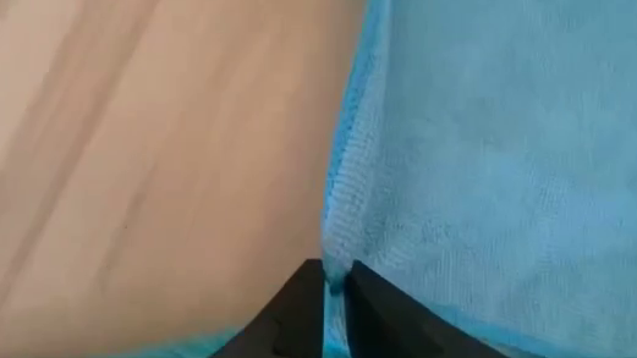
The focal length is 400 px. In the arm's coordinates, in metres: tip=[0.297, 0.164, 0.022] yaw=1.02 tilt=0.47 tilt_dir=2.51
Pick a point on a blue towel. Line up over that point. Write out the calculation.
Blue towel: at (511, 194)
Spot straight below the gripper: (329, 276)
Offset right in the picture: about 0.069 m
Offset up in the picture: about 0.029 m
Picture right, in the arm's axes = (cos(yaw), sin(yaw)) = (cos(1.02), sin(1.02)) = (0.523, 0.852)
Picture up, in the arm's axes = (-sin(yaw), cos(yaw)) = (-0.852, 0.523)
Move = offset right * picture right + offset up * picture up = 0.069 * (0.523, 0.852) + 0.029 * (-0.852, 0.523) = (0.011, 0.074) m
Goal = tip + move = (0.297, 0.164) + (0.011, 0.074) = (0.308, 0.238) m
Distance to move = sqrt(0.011^2 + 0.074^2) = 0.075 m
Lined up to begin with (within 0.02 m)? 0.075 >= 0.02, so no
